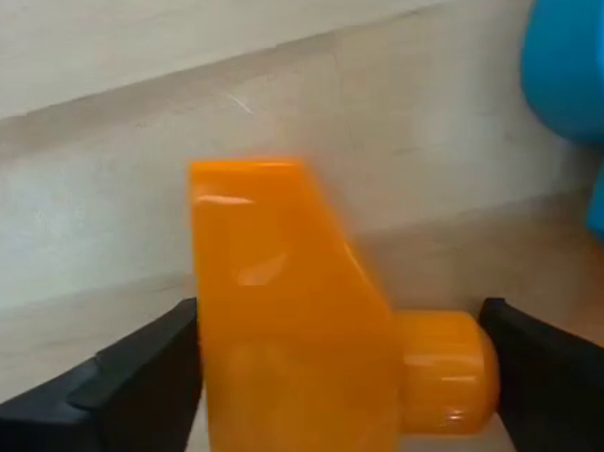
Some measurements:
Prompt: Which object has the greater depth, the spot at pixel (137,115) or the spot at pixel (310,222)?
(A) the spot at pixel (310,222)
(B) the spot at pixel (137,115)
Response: (B)

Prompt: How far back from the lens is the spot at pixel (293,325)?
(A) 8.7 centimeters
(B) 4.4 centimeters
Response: (A)

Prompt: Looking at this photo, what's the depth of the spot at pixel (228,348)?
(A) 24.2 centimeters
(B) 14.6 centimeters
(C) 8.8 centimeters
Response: (C)

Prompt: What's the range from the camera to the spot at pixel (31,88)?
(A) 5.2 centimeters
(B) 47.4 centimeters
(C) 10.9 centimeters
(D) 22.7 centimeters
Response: (C)

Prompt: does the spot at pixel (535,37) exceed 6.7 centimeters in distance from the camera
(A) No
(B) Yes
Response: (B)

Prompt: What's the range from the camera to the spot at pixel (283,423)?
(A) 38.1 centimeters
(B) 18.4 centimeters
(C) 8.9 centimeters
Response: (C)

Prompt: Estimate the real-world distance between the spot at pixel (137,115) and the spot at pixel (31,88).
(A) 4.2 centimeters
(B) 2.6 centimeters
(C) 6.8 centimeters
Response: (B)

